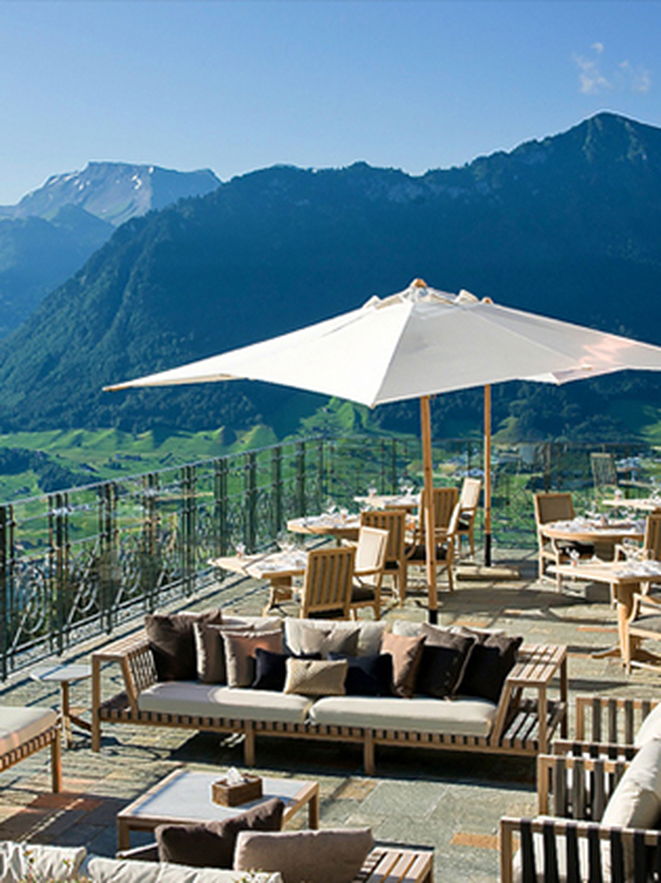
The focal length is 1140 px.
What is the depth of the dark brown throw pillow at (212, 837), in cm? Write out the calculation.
Endpoints: (158, 856), (283, 824)
Physical size ≈ 36.2 cm
Size in the image = √((283 - 158)² + (856 - 824)²) = 129 px
Depth = focal length × physical size / size in the image = 1140 × 36.2 / 129 = 319.9 cm
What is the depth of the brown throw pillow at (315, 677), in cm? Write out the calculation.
Endpoints: (285, 676), (345, 678)
Physical size ≈ 32.1 cm
Size in the image = √((345 - 285)² + (678 - 676)²) = 60 px
Depth = focal length × physical size / size in the image = 1140 × 32.1 / 60 = 609.9 cm
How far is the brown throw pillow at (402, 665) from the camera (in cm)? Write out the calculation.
Endpoints: (402, 635), (402, 698)
Physical size ≈ 33.0 cm
Size in the image = 698 - 635 = 63 px
Depth = focal length × physical size / size in the image = 1140 × 33.0 / 63 = 597.1 cm
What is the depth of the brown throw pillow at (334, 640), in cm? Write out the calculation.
Endpoints: (301, 639), (358, 639)
Physical size ≈ 31.7 cm
Size in the image = 358 - 301 = 57 px
Depth = focal length × physical size / size in the image = 1140 × 31.7 / 57 = 634.0 cm
